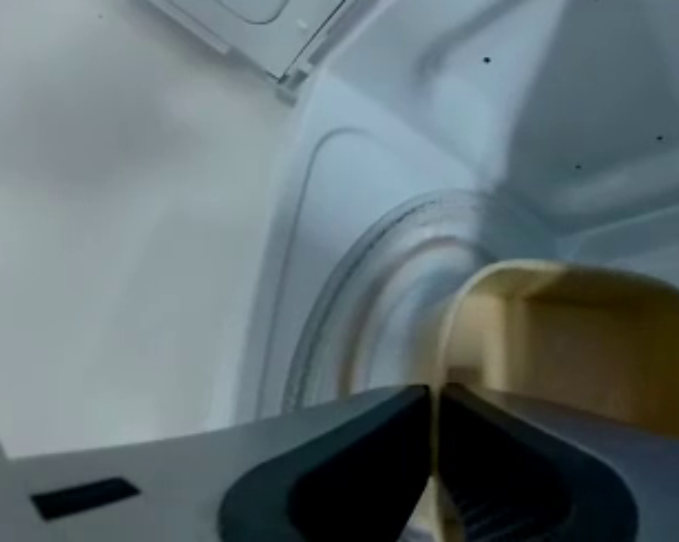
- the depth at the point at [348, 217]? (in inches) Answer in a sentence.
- In camera coordinates, the point at [348, 217] has a depth of 5.9 inches.
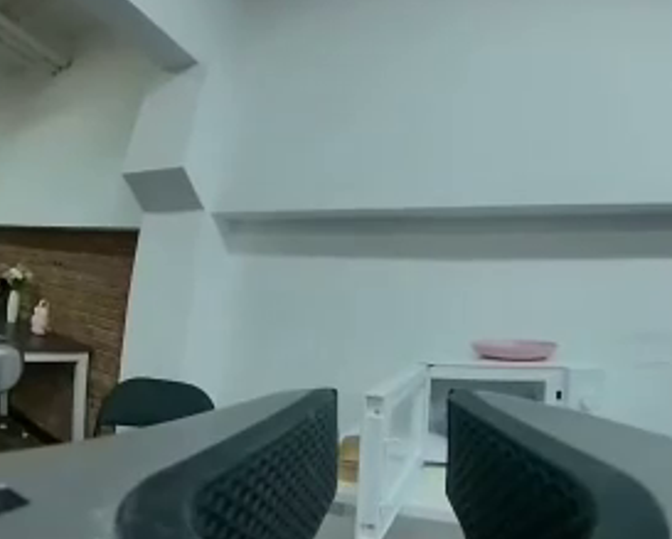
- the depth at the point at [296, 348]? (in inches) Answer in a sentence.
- In camera coordinates, the point at [296, 348] has a depth of 60.2 inches.
